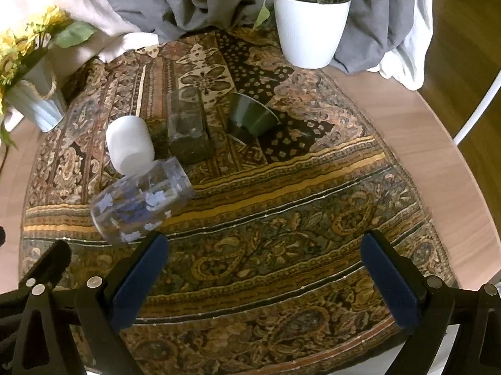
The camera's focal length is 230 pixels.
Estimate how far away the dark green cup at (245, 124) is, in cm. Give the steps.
Real size ~ 5.7 cm
Opposite edges: (236, 139), (259, 102)
Apparent size = sqrt((259 - 236)**2 + (139 - 102)**2) = 44 px
Depth = focal length * real size / apparent size = 230 * 5.7 / 44 = 29.8 cm
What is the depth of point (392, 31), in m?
0.339
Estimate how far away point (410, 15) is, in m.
0.300
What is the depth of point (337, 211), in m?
0.272
